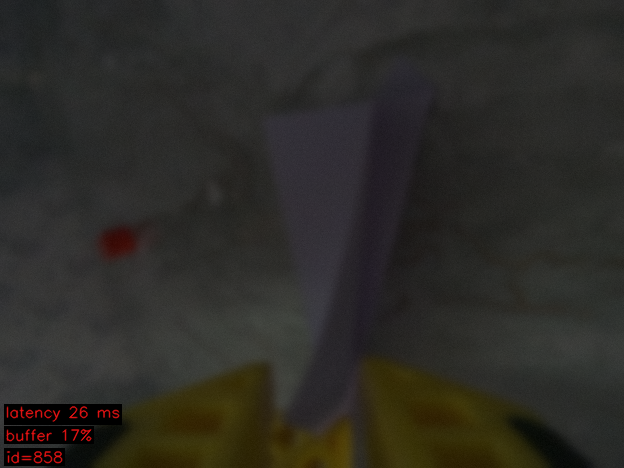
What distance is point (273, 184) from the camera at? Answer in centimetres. 19.8
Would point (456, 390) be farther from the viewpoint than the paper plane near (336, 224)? no
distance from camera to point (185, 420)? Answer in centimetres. 7.2
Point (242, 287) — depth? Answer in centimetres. 26.5
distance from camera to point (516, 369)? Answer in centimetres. 12.5
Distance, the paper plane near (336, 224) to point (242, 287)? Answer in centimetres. 11.9
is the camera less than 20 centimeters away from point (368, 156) yes
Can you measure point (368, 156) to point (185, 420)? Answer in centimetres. 10.3
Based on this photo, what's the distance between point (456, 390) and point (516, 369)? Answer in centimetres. 6.7
